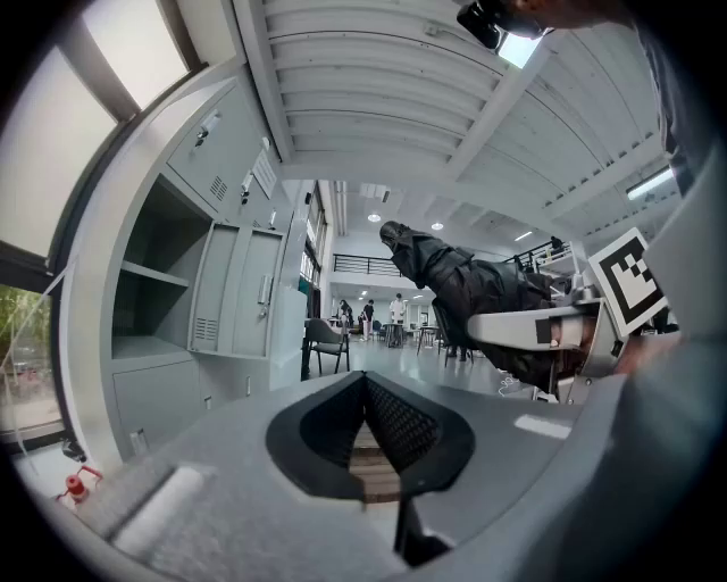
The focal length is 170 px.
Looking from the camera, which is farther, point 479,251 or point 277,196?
point 479,251

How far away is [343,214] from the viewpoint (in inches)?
207.11

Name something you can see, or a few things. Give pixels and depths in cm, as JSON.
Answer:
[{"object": "umbrella", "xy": [471, 288], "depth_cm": 15.8}]

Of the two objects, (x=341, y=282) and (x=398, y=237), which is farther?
(x=341, y=282)

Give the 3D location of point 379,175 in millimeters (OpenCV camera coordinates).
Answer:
(184, -1213, 1632)

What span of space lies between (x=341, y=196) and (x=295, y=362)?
487.7cm

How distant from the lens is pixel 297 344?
133.7cm

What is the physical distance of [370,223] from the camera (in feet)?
18.102

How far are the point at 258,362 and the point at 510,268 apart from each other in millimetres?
1074

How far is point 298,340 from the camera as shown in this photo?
4.548 ft

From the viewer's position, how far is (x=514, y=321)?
111 millimetres

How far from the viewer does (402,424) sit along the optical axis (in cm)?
6.9

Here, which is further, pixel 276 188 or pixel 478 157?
pixel 478 157

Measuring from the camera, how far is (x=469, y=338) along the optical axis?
0.512ft

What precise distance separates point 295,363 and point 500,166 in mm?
3019

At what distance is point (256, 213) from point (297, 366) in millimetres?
1185

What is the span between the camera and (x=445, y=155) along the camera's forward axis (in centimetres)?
150.5

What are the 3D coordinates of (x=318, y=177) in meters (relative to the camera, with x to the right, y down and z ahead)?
(-0.501, -1.263, 1.716)
